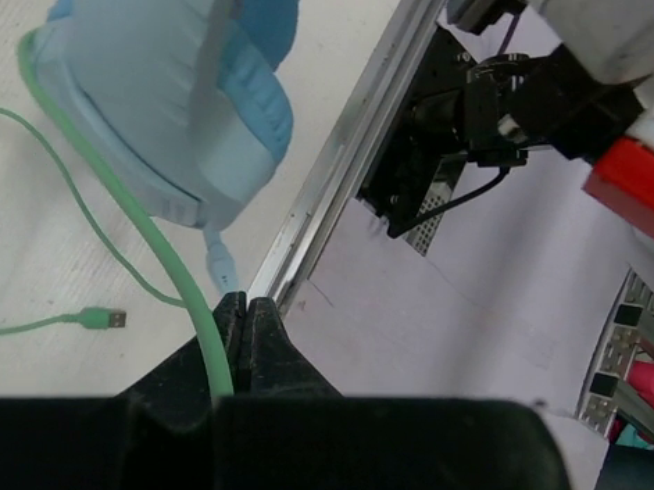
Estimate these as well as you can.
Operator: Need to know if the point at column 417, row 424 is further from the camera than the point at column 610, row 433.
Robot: no
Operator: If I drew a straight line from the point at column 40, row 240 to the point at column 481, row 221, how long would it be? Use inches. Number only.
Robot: 18
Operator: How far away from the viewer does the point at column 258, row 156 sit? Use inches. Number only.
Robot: 8
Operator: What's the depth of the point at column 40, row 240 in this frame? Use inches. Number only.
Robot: 14
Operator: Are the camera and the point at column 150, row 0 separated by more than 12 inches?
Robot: no
